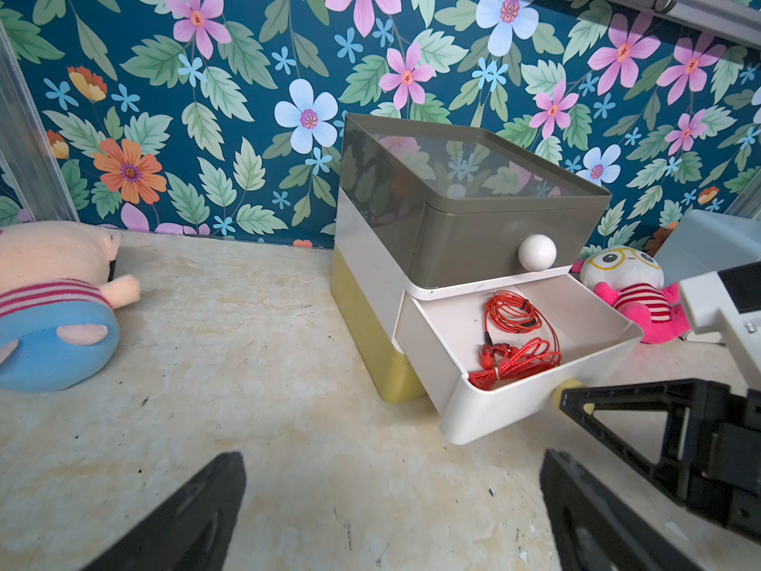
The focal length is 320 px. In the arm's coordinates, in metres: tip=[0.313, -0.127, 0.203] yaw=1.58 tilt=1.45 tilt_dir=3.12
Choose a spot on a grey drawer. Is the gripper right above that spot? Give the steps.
Grey drawer: at (476, 247)
Where the gripper would land: below the picture
Error right in the picture ≈ 0.063 m
Error up in the picture ≈ 0.166 m
Picture right, in the arm's axes = (cos(yaw), sin(yaw)) = (cos(1.58), sin(1.58)) = (-0.009, 1.000)
Picture up, in the arm's axes = (-sin(yaw), cos(yaw)) = (-1.000, -0.009)
Move = error right × picture right + error up × picture up = 0.063 × (-0.009, 1.000) + 0.166 × (-1.000, -0.009) = (-0.167, 0.062) m
New position = tip + move = (0.313, -0.127) + (-0.167, 0.062) = (0.146, -0.065) m
Length of the move = √((-0.167)² + 0.062²) = 0.178 m
Lined up (within 0.02 m)? 0.178 ≥ 0.02, so no
